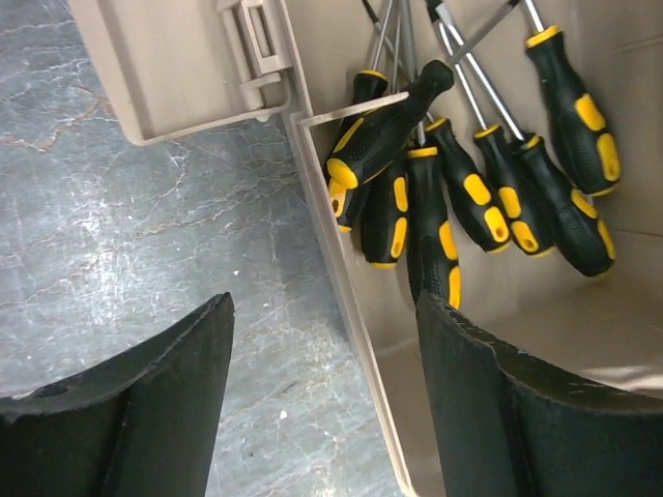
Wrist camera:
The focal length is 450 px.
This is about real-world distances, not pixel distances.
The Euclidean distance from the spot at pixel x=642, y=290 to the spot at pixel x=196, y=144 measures 27.2 centimeters.
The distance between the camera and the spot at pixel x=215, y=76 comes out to 14.3 centimeters.
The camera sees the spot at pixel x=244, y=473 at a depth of 28.0 centimeters.
